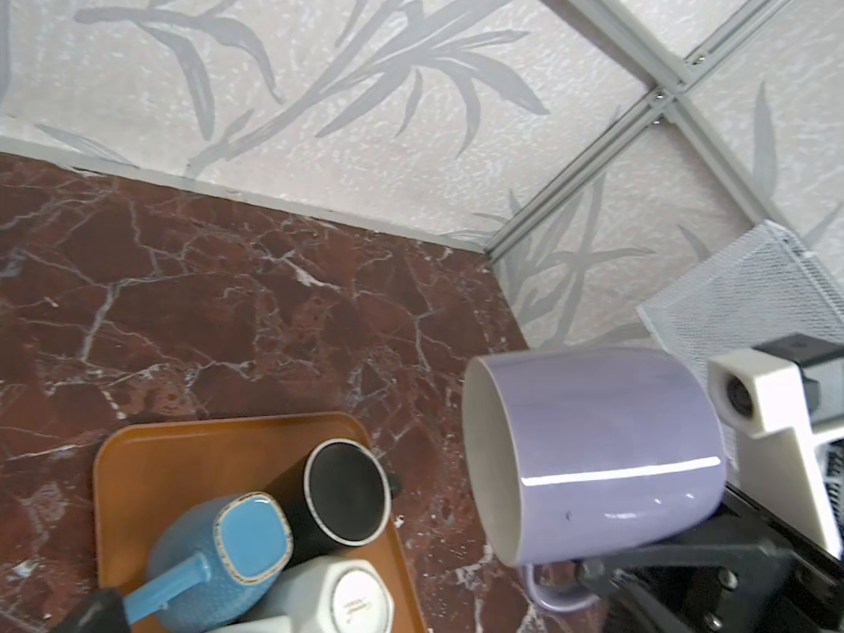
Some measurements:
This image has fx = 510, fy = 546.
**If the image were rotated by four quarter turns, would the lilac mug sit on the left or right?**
Right

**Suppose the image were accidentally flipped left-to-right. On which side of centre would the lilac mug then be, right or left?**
Left

